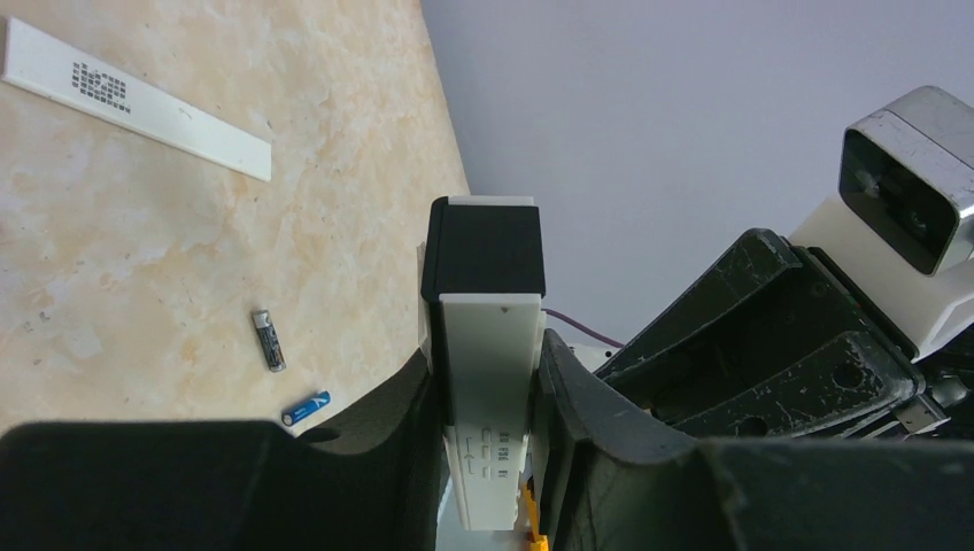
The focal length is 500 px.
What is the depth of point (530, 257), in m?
0.097
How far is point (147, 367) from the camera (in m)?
0.253
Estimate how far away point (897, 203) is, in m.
0.146
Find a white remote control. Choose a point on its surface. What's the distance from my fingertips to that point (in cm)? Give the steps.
Where the fingertips would meet: pixel (495, 340), depth: about 14.9 cm
White remote control: pixel (487, 379), depth: about 11.1 cm
Ahead = object depth - fingertip depth = 11.1 - 14.9 = -3.8 cm
Right of the fingertips: about -0.2 cm
Down from the fingertips: about 0.4 cm
Distance = sqrt(ahead^2 + right^2 + down^2) = sqrt((-3.8)^2 + (-0.2)^2 + 0.4^2) = 3.8 cm
